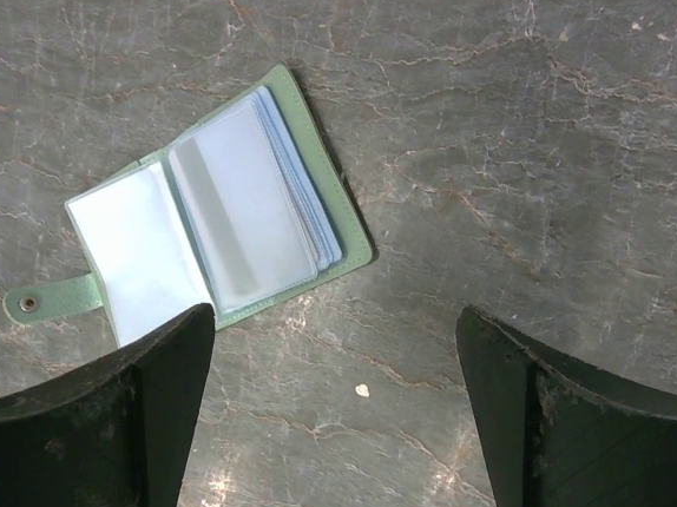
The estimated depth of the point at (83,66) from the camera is 27.3 centimetres.
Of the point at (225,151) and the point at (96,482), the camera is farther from the point at (225,151).
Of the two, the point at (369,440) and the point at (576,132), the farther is the point at (369,440).
